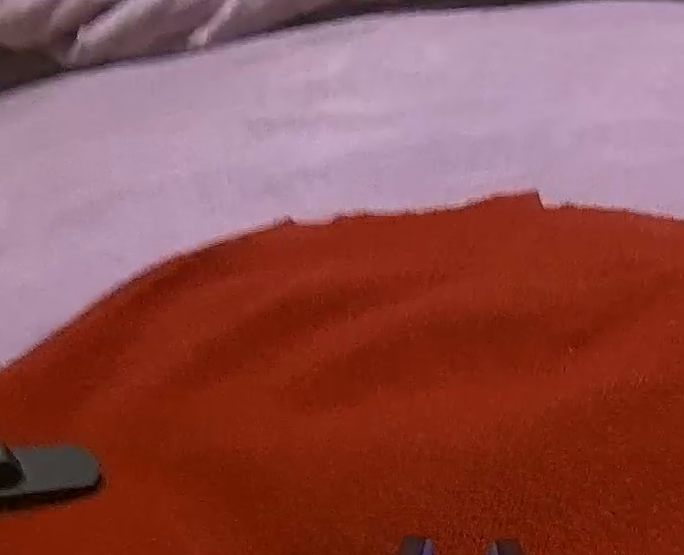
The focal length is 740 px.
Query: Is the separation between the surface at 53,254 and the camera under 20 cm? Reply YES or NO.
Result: NO
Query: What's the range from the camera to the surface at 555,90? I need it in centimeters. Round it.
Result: Roughly 47 cm
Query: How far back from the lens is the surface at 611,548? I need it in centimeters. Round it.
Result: Roughly 15 cm
